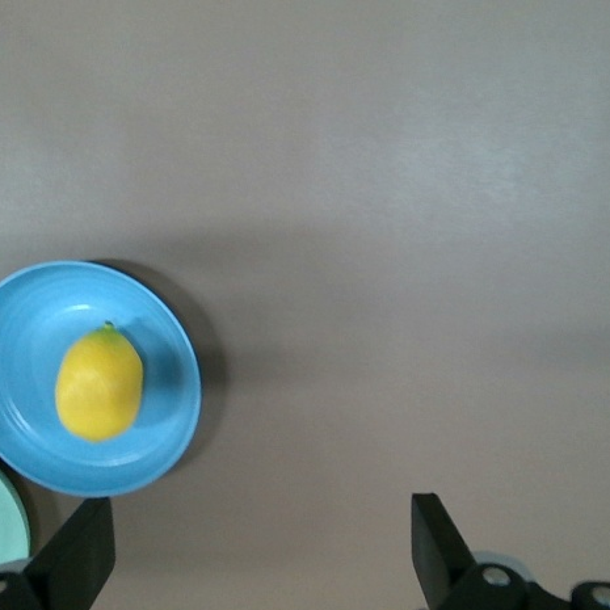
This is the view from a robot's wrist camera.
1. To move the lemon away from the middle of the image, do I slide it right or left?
Left.
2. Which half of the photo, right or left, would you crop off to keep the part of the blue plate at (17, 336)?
Right.
